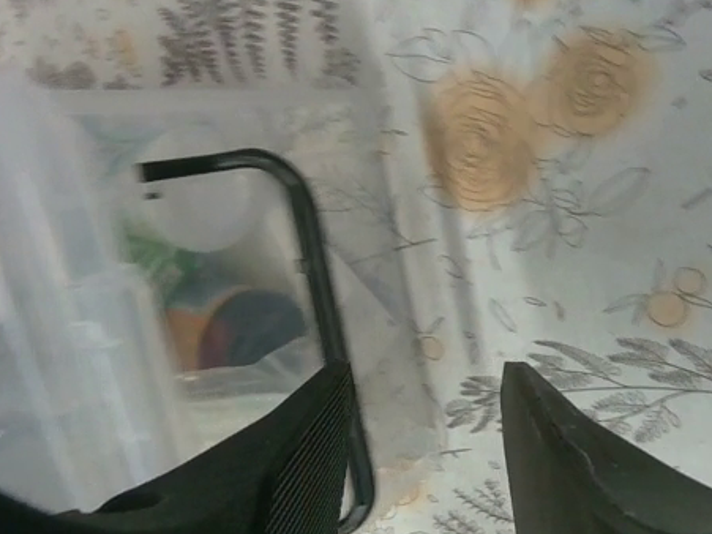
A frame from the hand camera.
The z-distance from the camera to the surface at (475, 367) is 24 cm.
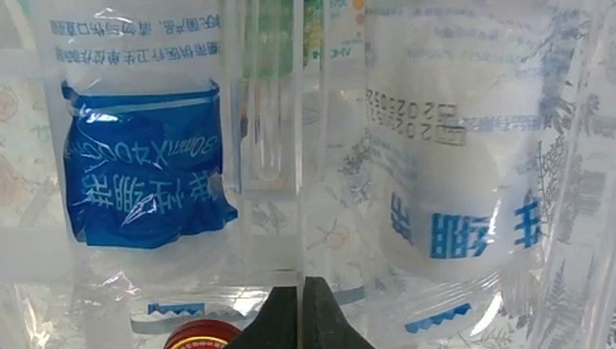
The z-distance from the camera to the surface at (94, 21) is 10 cm.
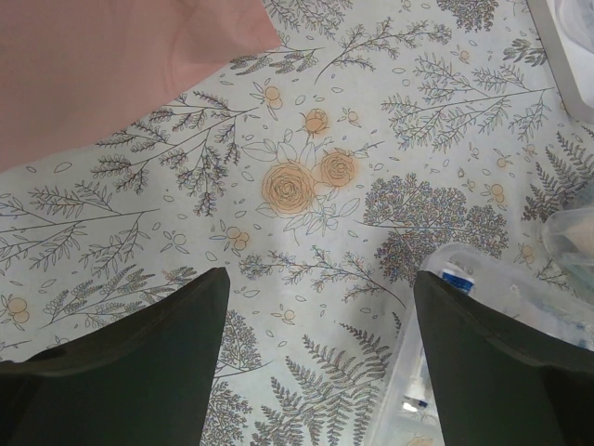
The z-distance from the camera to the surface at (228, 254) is 29 cm.
